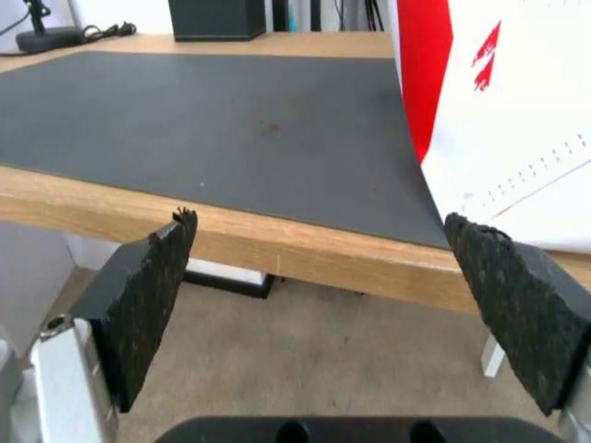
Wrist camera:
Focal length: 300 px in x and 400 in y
> how much deeper in the frame is pixel (49, 47) than pixel (122, 64)
A) 13.8 cm
B) 28.7 cm
A)
> quick q: pixel (370, 389) under 60 cm from the cam?
A) Yes
B) No
B)
> Tell me how far it is between pixel (164, 106) and pixel (122, 64).
A) 26.6 cm
B) 17.6 cm
A)
> Depth reading at pixel (365, 320)?
A) 38.7 cm
B) 116.6 cm
C) 67.2 cm
B)
> i need the depth for pixel (395, 372)
A) 216.6 cm
B) 71.2 cm
C) 103.1 cm
D) 149.4 cm
C)
> Find the distance between pixel (164, 106) and the camera.
A) 66.8 cm
B) 108.7 cm
C) 41.1 cm
C)
> Under 30 cm from the camera, pixel (327, 221)?
A) Yes
B) No
A)
> distance from pixel (49, 47) to pixel (365, 320)?
A) 114.5 cm
B) 71.9 cm
A)
